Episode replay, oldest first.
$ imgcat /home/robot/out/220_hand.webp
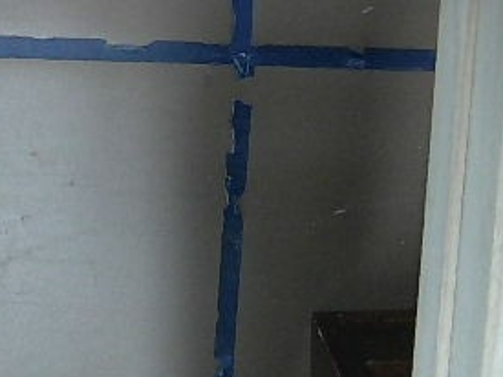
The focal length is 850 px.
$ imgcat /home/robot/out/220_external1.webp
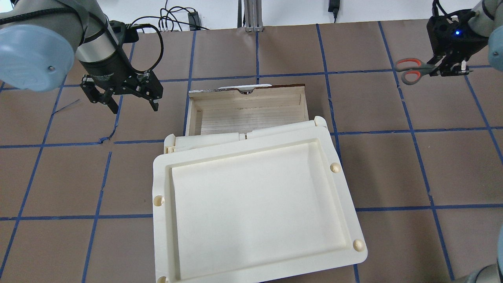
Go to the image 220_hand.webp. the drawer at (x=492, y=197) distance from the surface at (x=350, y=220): 17.2 cm
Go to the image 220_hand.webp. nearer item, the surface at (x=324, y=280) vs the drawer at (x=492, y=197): the drawer at (x=492, y=197)
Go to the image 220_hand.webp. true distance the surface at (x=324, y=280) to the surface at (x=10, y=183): 16.2 cm
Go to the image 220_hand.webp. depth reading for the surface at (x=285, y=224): 42.0 cm
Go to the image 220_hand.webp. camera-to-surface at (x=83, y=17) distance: 38.3 cm
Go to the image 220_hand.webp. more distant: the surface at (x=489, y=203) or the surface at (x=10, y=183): the surface at (x=10, y=183)
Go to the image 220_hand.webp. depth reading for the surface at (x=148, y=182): 40.7 cm
